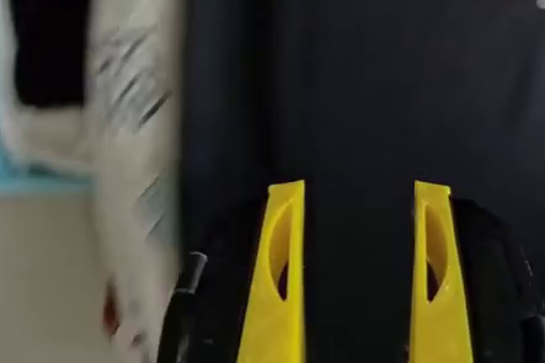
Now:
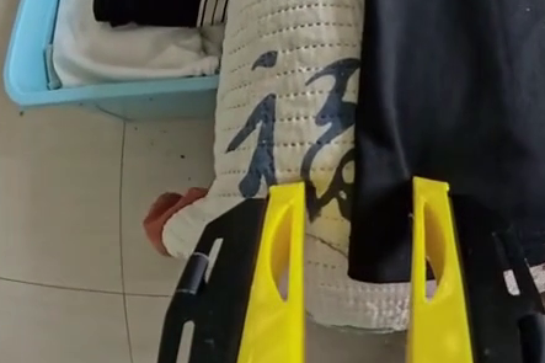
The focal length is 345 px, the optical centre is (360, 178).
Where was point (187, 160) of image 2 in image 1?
hidden
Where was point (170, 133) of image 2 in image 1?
hidden
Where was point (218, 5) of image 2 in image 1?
hidden
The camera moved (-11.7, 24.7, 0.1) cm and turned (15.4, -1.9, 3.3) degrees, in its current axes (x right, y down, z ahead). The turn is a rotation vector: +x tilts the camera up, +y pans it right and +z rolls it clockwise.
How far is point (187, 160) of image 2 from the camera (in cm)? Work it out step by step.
In image 1: hidden, so can't triangulate
Depth by eye ~ 60.1 cm
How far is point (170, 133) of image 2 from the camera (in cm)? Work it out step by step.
In image 1: hidden, so can't triangulate
Depth by eye ~ 59.7 cm
